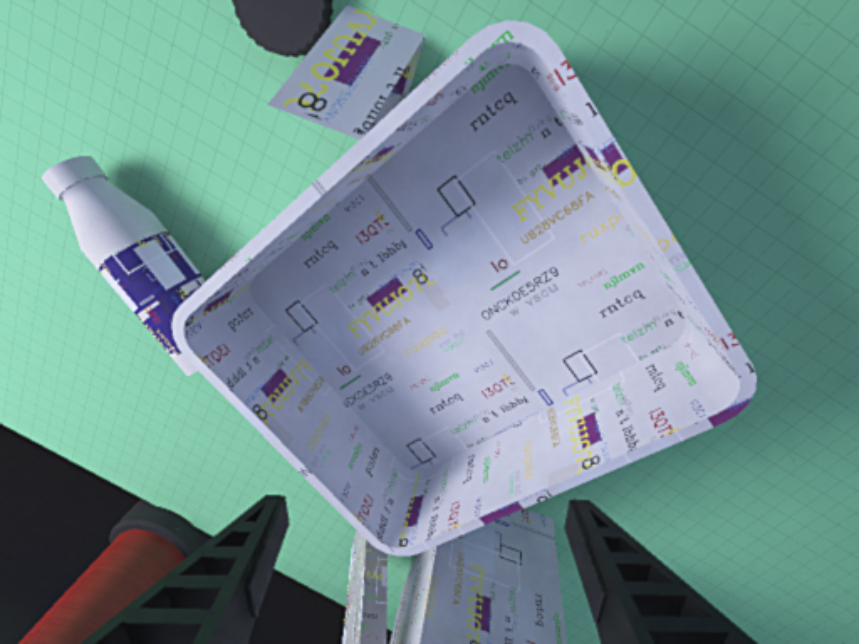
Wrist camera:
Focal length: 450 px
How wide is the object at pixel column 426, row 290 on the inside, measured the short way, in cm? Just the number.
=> 19.1
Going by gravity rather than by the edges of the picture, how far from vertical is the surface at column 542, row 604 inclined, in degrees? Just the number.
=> 0
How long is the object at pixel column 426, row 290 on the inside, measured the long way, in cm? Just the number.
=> 22.3
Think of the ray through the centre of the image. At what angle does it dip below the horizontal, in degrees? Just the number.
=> 64
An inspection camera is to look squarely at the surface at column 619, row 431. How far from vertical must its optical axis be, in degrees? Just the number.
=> 90
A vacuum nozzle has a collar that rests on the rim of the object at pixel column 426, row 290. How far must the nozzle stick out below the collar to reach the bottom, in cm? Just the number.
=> 7.1
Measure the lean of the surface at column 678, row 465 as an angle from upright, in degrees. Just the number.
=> 90
